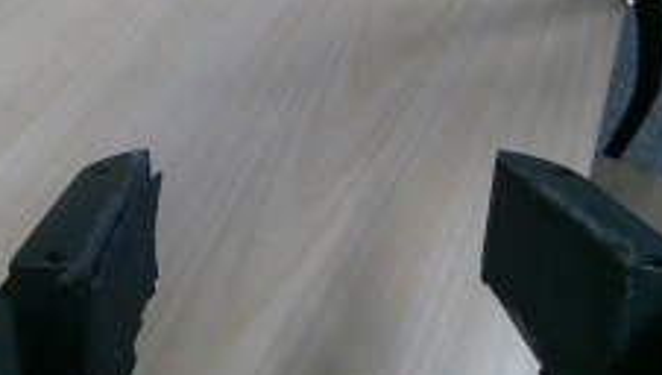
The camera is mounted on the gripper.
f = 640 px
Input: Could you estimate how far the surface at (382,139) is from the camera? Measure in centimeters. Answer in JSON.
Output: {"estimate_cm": 19}
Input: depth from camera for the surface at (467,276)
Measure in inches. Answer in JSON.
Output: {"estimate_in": 7}
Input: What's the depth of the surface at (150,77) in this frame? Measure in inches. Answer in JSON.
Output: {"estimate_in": 7}
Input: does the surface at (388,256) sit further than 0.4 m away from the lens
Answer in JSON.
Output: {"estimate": false}
